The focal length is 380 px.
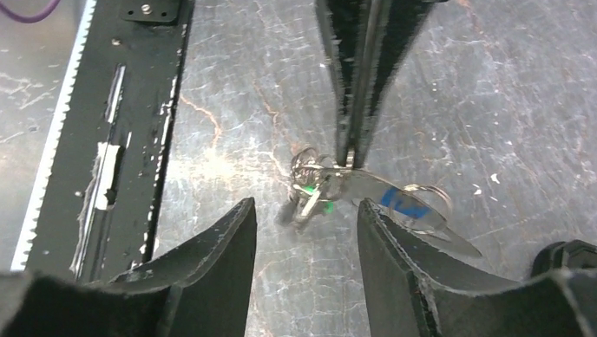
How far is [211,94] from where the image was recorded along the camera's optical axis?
0.426 meters

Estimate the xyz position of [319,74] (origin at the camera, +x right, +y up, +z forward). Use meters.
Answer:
(0.025, 0.109, 0.431)

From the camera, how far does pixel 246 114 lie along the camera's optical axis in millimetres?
419

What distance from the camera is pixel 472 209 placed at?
15.09 inches

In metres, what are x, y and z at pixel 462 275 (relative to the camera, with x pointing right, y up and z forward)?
(0.033, -0.021, 0.074)

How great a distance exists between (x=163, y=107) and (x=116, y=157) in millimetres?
73

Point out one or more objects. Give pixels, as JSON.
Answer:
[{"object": "green tag", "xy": [328, 207]}]

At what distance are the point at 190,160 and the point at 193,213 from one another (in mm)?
57

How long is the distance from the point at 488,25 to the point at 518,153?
166mm

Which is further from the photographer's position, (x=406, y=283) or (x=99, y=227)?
(x=99, y=227)

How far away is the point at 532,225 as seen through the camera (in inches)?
14.84

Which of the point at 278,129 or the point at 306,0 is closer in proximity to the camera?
the point at 278,129

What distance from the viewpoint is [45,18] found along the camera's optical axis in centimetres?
45.6

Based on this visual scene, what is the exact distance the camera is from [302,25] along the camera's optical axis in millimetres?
451

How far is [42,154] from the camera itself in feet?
1.334

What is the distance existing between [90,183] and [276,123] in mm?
202

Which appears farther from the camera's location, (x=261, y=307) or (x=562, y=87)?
(x=562, y=87)

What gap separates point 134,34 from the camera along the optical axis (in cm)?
44.7
